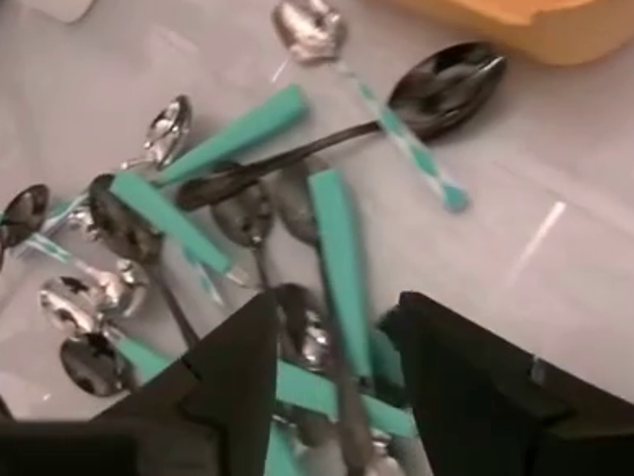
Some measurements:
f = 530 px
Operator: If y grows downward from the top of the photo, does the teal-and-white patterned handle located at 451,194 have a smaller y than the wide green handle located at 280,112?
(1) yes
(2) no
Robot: 2
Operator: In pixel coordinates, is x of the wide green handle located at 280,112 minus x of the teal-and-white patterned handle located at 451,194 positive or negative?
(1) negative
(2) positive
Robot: 1
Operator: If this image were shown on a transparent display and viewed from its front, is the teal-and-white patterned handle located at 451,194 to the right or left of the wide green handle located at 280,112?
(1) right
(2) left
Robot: 1
